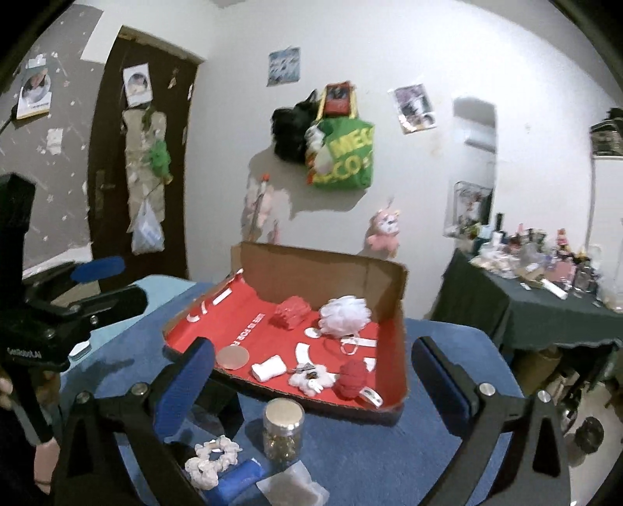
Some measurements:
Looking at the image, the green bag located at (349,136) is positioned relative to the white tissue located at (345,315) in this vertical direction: up.
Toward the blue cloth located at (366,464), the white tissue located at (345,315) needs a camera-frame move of 4 millimeters to the right, 140 millimeters down and 208 millimeters back.
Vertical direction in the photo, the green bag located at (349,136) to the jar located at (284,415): down.
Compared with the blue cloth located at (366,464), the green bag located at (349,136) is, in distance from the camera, farther.
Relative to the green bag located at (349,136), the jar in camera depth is closer.
